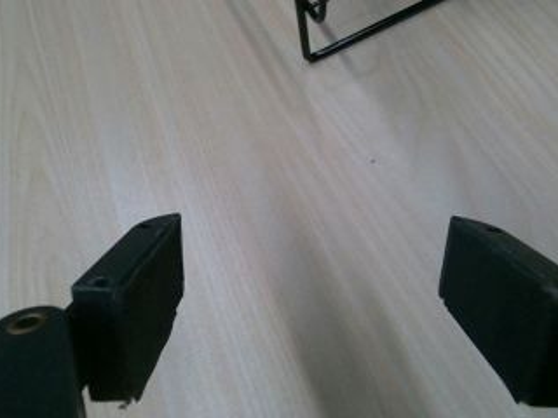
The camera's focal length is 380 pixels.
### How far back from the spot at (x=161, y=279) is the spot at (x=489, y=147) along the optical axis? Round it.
8 centimetres more distance.

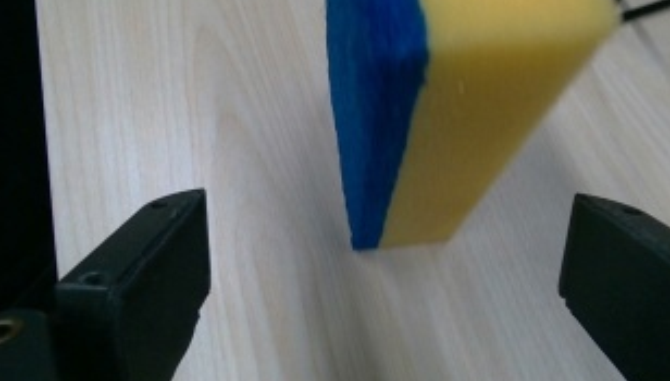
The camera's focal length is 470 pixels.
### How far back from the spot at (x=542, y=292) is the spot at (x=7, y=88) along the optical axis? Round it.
15 centimetres more distance.

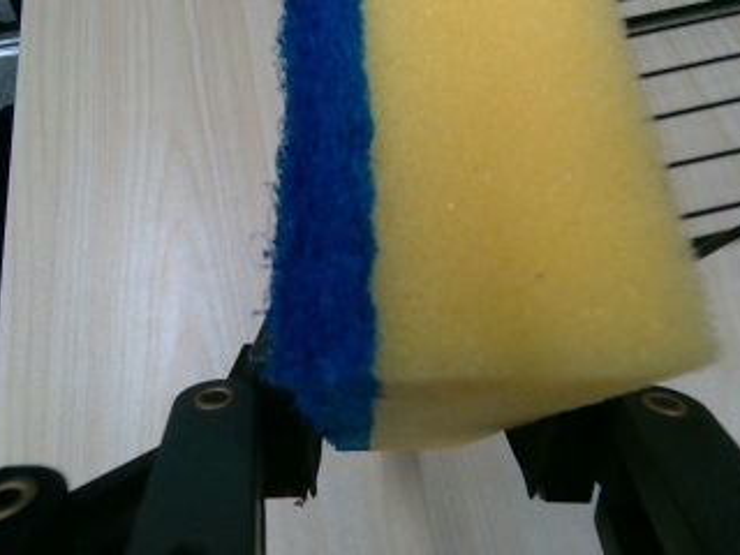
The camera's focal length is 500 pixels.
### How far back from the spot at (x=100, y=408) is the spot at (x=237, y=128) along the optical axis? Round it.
4 centimetres more distance.

